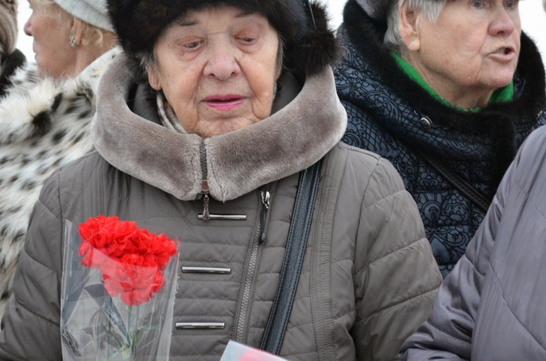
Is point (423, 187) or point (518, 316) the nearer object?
point (518, 316)

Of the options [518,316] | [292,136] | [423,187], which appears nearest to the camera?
[518,316]

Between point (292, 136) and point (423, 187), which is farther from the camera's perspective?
point (423, 187)

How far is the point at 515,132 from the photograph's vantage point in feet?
9.65

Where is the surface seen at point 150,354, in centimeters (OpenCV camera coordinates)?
(-23, 33, 175)

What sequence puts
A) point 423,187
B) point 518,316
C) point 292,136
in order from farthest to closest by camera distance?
point 423,187 → point 292,136 → point 518,316

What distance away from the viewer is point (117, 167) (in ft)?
7.19

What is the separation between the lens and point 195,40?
7.38 ft

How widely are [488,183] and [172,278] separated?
1439mm

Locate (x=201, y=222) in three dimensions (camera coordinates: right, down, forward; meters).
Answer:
(-0.16, 0.10, 2.15)

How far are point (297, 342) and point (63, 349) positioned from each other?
51 cm

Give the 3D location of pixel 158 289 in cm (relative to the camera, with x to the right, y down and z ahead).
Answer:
(-21, 20, 171)

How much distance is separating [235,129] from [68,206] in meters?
0.43

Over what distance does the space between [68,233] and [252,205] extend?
489 mm

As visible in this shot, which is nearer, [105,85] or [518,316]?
[518,316]

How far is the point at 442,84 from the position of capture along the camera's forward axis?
305 centimetres

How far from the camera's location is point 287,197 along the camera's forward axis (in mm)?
2156

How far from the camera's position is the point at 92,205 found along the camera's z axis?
2225 millimetres

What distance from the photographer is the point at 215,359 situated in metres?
2.04

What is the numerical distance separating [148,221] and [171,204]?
7 cm

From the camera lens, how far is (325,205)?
6.99 feet

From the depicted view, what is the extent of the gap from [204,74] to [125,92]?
0.26m

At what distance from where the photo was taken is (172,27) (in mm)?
2248
